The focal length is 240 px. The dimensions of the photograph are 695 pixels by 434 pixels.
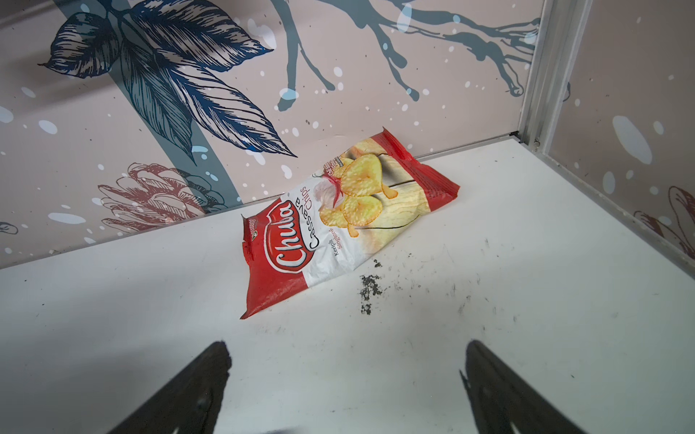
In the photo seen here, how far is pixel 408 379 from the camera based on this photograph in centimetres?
21.0

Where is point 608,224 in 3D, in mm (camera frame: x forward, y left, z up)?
(266, -286, -12)

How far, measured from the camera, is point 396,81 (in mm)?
399

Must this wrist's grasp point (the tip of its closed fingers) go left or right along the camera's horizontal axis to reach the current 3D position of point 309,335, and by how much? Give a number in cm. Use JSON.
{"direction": "left", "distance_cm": 3.8}

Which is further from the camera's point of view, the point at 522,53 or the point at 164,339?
the point at 522,53

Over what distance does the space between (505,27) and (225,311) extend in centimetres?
53.9

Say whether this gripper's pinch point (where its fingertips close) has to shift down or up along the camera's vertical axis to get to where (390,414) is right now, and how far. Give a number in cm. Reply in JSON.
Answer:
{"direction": "down", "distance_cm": 10.2}

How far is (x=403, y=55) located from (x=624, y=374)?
1.349 feet

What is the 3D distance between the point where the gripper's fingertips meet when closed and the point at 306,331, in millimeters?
186

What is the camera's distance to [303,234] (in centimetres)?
33.5

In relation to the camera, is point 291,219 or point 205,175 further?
point 205,175

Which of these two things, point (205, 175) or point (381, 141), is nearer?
point (381, 141)

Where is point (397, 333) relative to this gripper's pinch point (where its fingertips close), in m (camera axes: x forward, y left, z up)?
(0.145, -0.051, -0.060)

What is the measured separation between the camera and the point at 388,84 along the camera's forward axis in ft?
1.315

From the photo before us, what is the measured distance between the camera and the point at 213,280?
349 mm

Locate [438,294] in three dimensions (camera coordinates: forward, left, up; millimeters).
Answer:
(256, -96, -80)

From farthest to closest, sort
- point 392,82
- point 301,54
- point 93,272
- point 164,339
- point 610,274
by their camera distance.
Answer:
point 93,272, point 392,82, point 301,54, point 164,339, point 610,274

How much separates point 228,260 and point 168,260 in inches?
4.78

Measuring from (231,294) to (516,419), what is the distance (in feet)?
1.070

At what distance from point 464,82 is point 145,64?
0.502m

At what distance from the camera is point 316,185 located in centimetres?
34.6

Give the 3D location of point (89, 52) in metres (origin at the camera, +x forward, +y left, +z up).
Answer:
(0.354, 0.374, 0.218)

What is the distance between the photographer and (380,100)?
1.363ft

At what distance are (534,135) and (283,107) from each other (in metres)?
0.437

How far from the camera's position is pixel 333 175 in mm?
341

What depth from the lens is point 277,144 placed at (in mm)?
451

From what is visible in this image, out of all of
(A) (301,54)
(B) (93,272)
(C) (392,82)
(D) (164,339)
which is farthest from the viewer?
(B) (93,272)
